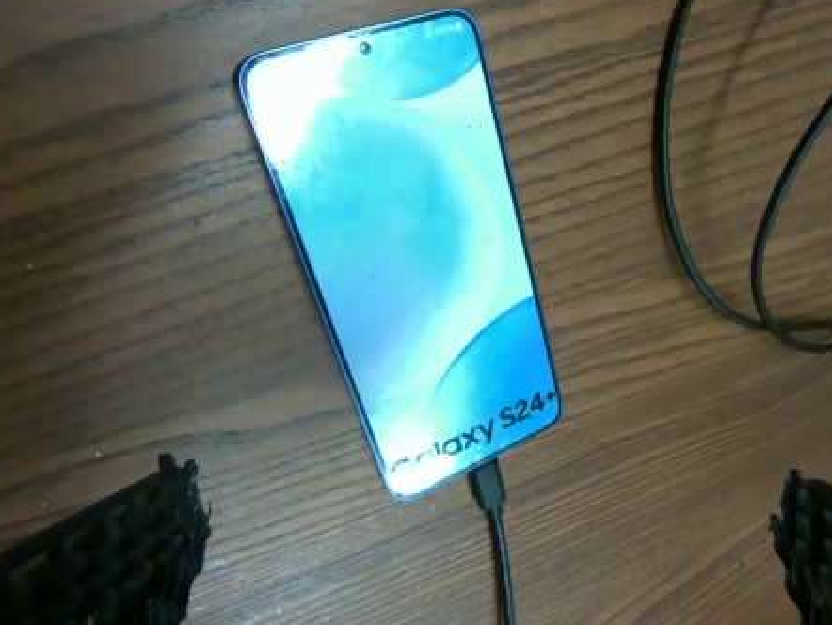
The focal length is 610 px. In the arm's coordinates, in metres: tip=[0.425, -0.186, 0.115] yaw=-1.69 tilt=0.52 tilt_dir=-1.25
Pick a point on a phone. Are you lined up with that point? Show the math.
Phone: at (368, 98)
Where the gripper would land: (327, 313)
Gap right in the picture ≈ 0.015 m
Gap up in the picture ≈ 0.065 m
Picture right, in the arm's axes = (cos(yaw), sin(yaw)) = (cos(-1.69), sin(-1.69)) = (-0.119, -0.993)
Picture up, in the arm's axes = (-sin(yaw), cos(yaw)) = (0.993, -0.119)
Move = gap right * picture right + gap up * picture up = 0.015 * (-0.119, -0.993) + 0.065 * (0.993, -0.119) = (0.063, -0.023) m
Target = tip + move = (0.425, -0.186) + (0.063, -0.023) = (0.488, -0.209) m
Distance to move = sqrt(0.063^2 + (-0.023)^2) = 0.067 m
Lined up (within 0.02 m)? 0.067 >= 0.02, so no
